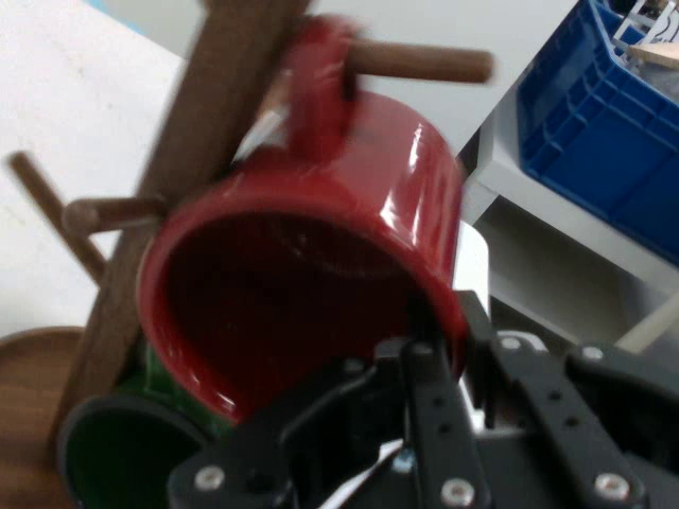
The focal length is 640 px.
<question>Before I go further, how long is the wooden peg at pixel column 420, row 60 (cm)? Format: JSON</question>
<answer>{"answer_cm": 3.7}</answer>
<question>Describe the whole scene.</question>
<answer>A red mug hangs on a wooden mug rack, with a green mug lower down beside it. Black gripper parts with metal screws reach in at the bottom of the view. A blue plastic crate sits on a white surface in the background.</answer>
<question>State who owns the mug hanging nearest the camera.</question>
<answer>I can't tell from the photo who owns the mug.</answer>
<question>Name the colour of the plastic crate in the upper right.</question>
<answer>Blue</answer>
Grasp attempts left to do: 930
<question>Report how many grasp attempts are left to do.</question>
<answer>There are 930 grasp attempts left to do.</answer>
